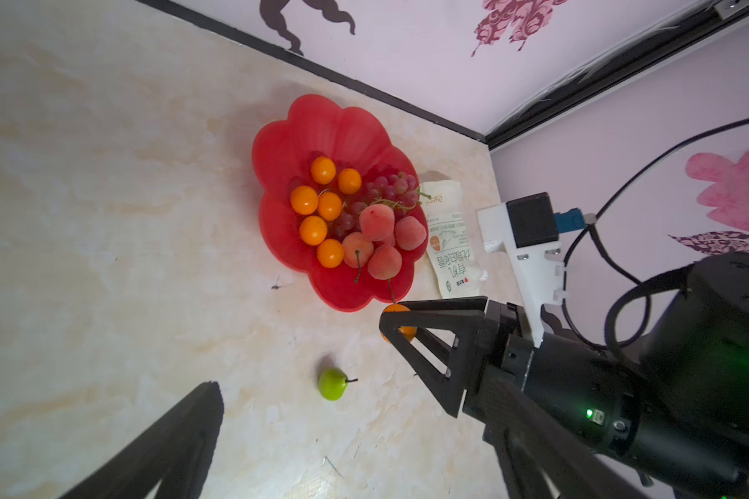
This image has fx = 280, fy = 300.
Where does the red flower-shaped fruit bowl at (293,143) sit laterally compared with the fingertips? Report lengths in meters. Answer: For the red flower-shaped fruit bowl at (293,143): 0.065 meters left.
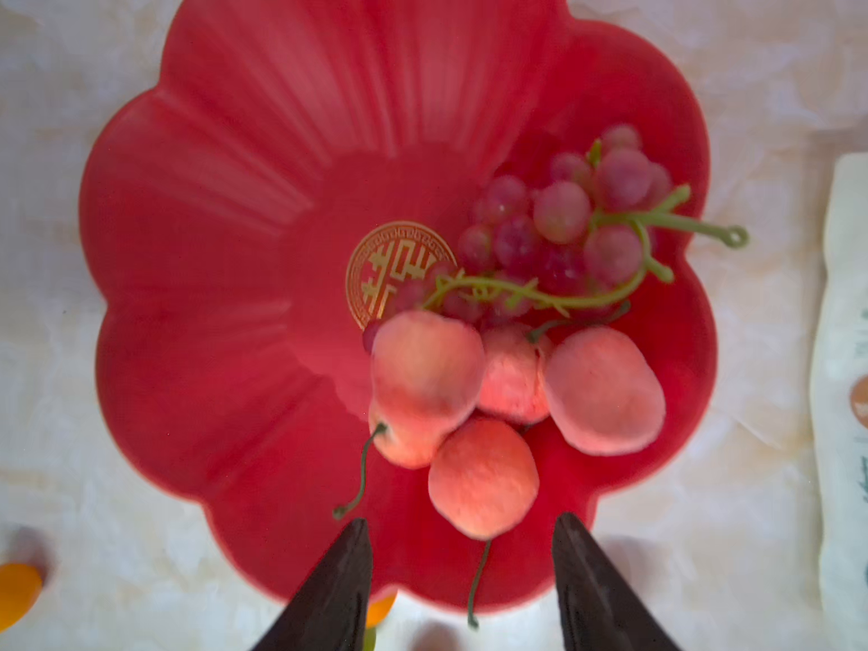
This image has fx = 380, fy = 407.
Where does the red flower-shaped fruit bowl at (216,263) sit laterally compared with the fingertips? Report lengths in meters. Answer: For the red flower-shaped fruit bowl at (216,263): 0.115 meters left.
